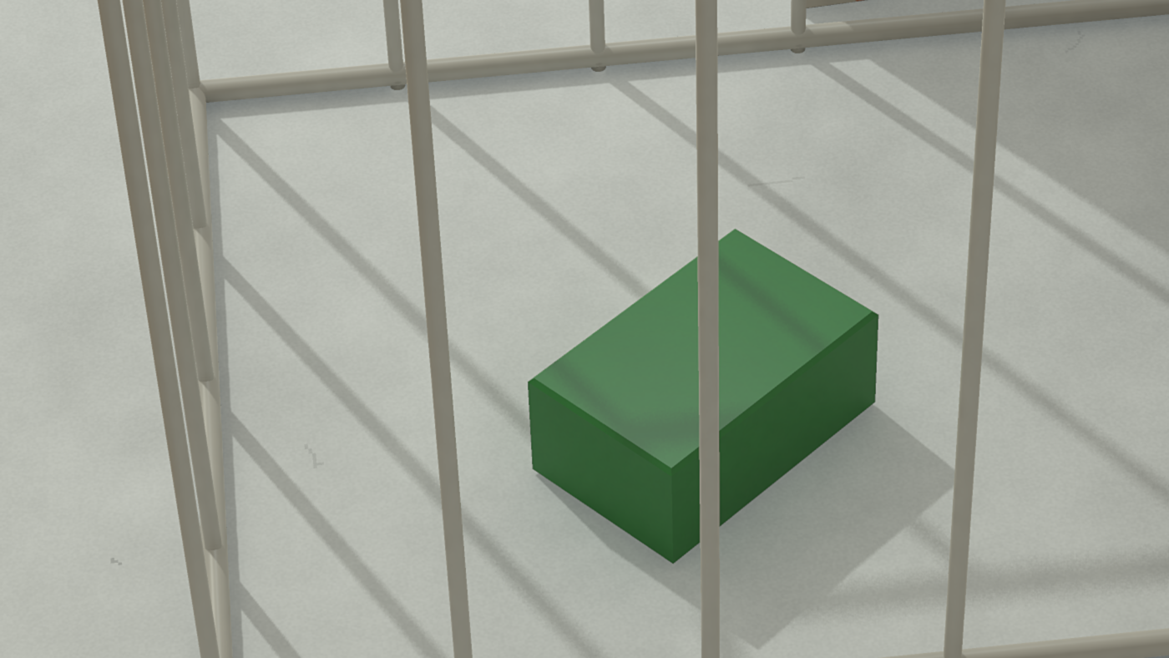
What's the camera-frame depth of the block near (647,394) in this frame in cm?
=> I'd say 68.0 cm.
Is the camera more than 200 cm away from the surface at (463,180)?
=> No.
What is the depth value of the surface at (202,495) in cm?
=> Its depth is about 67.0 cm.
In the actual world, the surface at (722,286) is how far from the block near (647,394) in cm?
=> It comes to 3.4 cm.
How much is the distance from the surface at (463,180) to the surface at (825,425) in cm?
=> The distance is about 11.2 cm.
